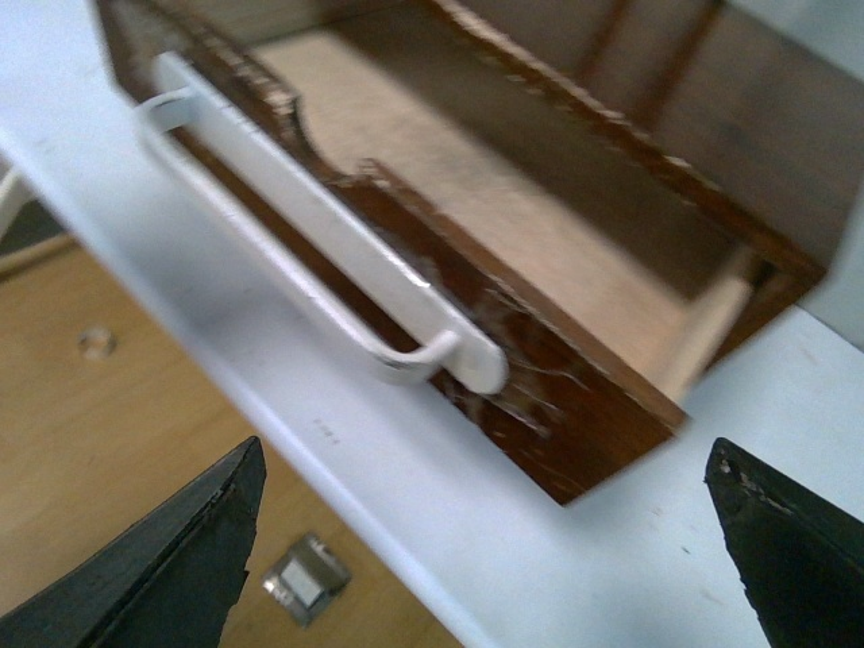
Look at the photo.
Tell the distance of the fingers tips to the handle at pixel column 451, row 343. (Unit: inches)
Answer: I estimate 3.9 inches.
